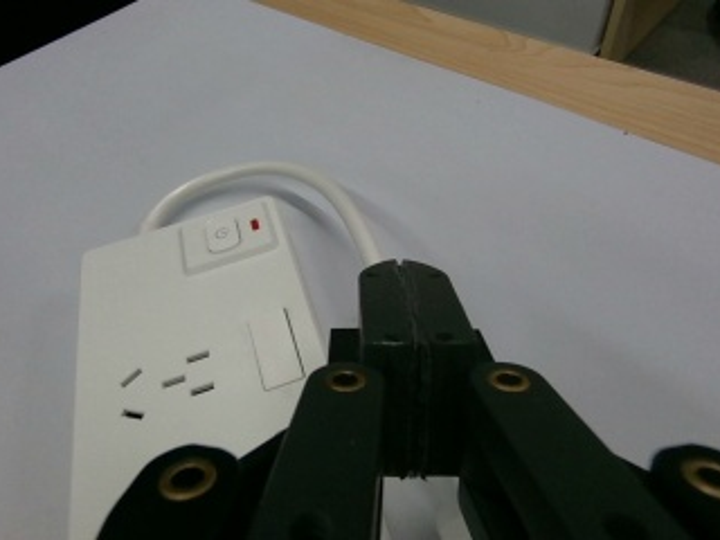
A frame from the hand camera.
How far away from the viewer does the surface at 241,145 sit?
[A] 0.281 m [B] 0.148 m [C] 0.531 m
A
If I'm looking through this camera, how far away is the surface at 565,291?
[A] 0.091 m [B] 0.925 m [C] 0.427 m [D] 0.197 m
D
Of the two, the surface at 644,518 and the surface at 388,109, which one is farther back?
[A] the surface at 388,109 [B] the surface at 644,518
A
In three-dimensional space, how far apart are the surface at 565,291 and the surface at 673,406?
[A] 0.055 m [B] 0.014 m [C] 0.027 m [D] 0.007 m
A
